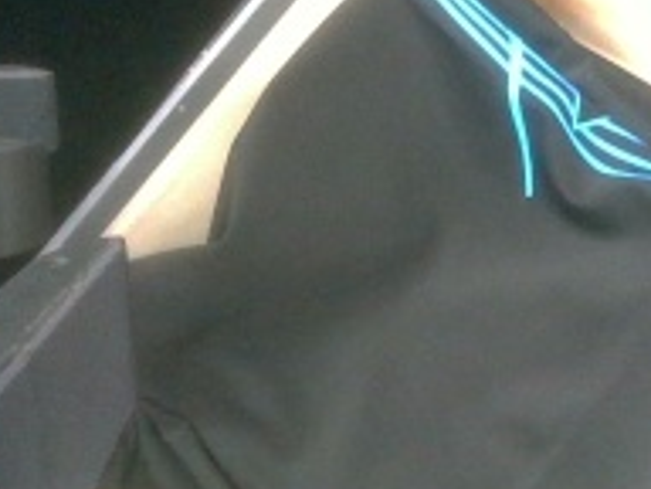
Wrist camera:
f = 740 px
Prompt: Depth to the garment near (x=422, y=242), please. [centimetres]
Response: around 23.9 centimetres

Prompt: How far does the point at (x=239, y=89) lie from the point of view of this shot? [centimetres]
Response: around 24.6 centimetres

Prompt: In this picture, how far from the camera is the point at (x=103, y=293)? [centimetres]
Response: around 8.4 centimetres

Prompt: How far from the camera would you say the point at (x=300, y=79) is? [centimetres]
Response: around 23.8 centimetres

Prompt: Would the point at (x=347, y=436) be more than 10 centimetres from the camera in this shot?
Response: yes

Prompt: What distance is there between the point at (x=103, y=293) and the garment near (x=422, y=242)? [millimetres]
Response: around 164 millimetres

